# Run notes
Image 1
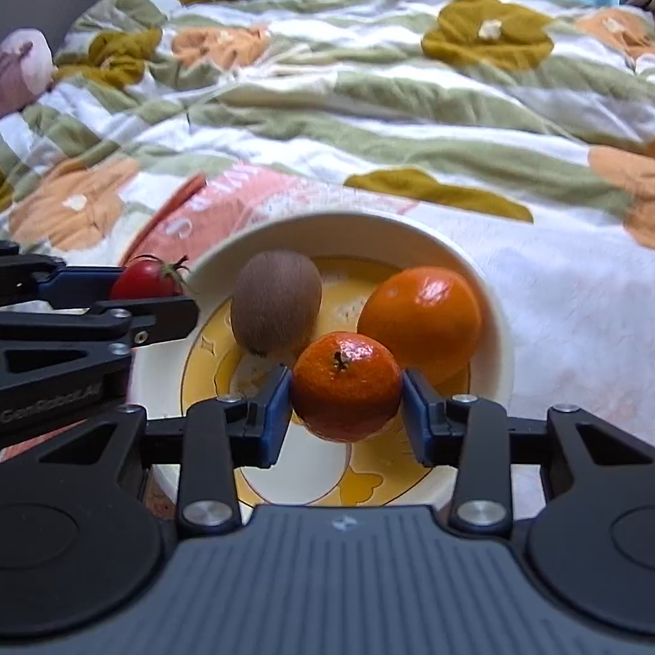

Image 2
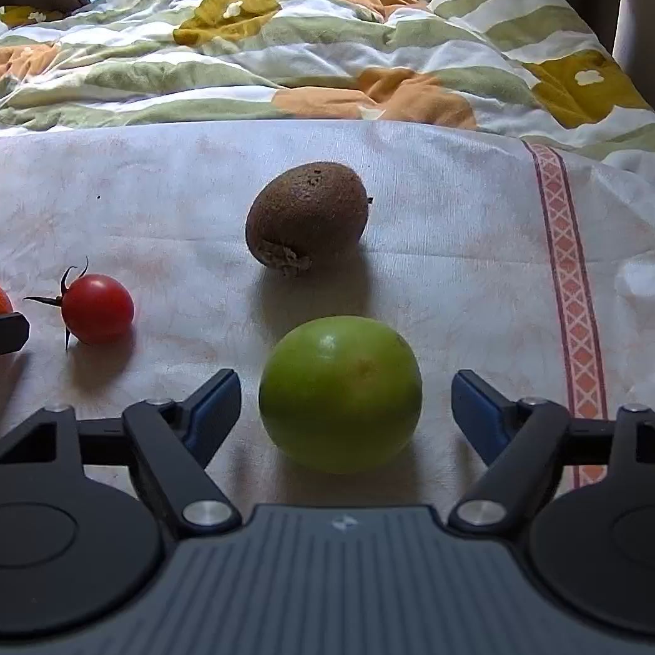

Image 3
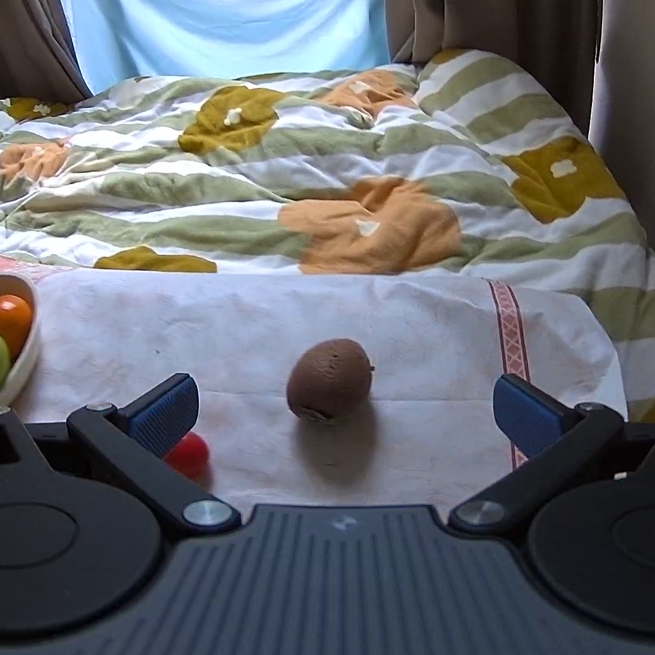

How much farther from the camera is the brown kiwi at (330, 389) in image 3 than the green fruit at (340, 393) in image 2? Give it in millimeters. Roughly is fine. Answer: 151 millimeters
